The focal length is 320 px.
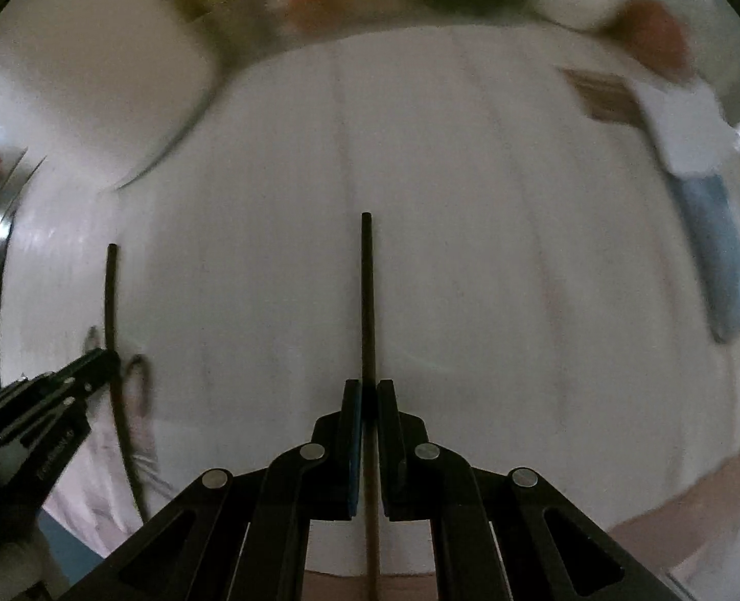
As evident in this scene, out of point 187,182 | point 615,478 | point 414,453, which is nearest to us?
point 414,453

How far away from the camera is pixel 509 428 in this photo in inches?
4.58

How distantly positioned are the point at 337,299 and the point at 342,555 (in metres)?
0.13

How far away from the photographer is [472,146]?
130 millimetres

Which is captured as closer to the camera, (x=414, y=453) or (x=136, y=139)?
(x=414, y=453)

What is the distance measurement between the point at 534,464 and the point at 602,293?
0.269 ft

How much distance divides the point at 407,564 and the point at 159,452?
0.509 feet

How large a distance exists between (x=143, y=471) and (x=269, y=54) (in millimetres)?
291

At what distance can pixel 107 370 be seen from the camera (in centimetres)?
15.0

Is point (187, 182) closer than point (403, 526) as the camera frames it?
No

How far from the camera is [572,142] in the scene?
12.1 centimetres

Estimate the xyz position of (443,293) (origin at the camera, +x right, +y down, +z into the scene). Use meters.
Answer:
(0.030, -0.003, 0.127)

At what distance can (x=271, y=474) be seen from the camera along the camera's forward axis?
6.8 centimetres

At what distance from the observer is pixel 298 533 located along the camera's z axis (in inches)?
2.08

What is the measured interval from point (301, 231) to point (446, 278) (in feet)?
0.22

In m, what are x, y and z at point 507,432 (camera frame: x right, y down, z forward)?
(0.058, 0.056, 0.116)

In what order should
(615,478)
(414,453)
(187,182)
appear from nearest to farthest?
1. (414,453)
2. (615,478)
3. (187,182)

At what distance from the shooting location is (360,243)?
13.5cm

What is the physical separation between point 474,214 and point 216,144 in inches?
5.85

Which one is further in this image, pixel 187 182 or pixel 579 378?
pixel 187 182

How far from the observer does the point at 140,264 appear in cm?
15.7

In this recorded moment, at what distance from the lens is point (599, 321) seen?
11.3 centimetres

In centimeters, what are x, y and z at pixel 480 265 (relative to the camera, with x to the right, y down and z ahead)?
(4.5, -1.5, 12.5)
